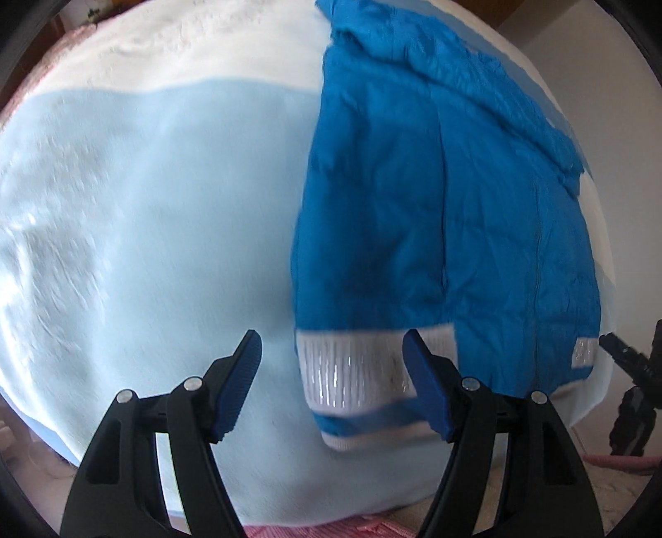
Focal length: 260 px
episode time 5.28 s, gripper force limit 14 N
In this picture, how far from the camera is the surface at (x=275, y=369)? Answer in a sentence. It's 5.1 inches away.
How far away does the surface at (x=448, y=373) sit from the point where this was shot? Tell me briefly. Estimated at 3.1 inches.
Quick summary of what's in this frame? A black two-finger gripper is above a bed-like surface with a light blue and white cover, and a blue quilted item with pale bands lies on top.
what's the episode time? 5.28 s
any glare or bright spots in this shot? Yes, bright glare at the left edge
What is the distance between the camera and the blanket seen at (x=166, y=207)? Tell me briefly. 5.0 inches.
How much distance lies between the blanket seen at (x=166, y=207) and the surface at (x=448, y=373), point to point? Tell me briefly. 6.6 inches
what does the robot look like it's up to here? Probably handling or folding fabric
